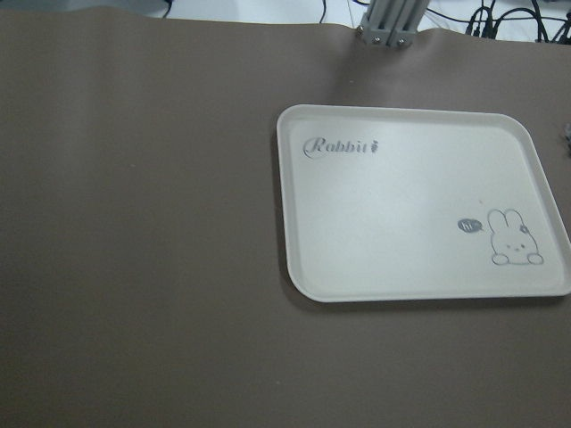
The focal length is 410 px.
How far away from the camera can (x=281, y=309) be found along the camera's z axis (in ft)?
1.31

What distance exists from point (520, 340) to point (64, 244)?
1.516 ft

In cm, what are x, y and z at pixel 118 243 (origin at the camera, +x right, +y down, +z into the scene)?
(-16.5, 2.7, 40.9)

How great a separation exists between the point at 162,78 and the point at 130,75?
3.9 centimetres

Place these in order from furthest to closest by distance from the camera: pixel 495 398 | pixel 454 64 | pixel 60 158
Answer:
pixel 454 64 > pixel 60 158 > pixel 495 398

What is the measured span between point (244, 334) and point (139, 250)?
132mm

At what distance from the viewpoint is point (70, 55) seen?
0.51 metres

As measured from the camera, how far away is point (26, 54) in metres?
0.50

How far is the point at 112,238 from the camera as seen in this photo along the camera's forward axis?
1.349ft

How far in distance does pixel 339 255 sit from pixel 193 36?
0.36m

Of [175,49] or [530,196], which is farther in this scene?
[175,49]

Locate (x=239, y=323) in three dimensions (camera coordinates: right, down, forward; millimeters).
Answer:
(-43, 100, 390)

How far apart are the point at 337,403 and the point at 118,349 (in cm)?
20.1

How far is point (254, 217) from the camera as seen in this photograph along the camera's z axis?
0.44 meters

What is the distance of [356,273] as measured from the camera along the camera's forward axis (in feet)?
1.39

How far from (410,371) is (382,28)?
1.492 feet

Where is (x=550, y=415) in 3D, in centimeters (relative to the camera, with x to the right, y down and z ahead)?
(25.1, 18.9, 39.1)

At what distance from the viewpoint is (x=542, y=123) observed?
1.856ft

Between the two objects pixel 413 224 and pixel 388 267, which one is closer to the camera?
pixel 388 267

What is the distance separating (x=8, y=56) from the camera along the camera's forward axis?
0.50 meters

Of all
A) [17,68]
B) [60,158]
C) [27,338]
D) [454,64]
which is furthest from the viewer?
[454,64]

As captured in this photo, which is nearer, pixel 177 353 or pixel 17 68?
pixel 177 353

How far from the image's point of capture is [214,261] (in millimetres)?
413
